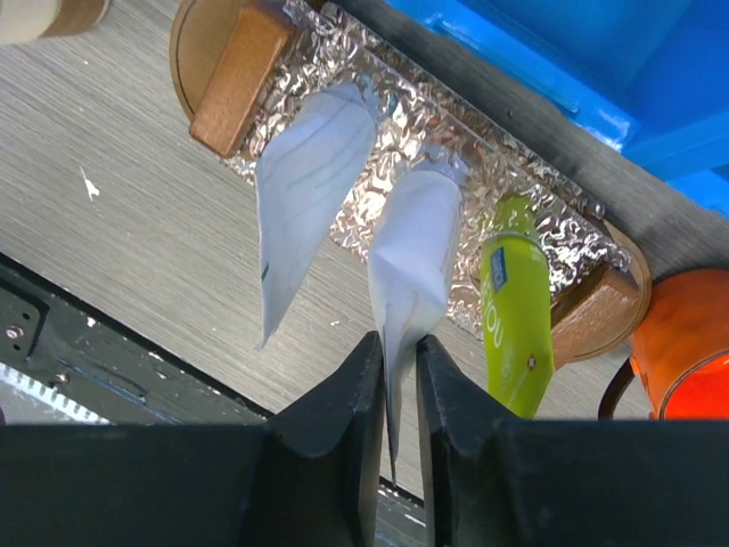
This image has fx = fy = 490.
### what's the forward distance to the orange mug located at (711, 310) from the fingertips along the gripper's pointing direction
approx. 0.072 m

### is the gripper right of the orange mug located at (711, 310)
no

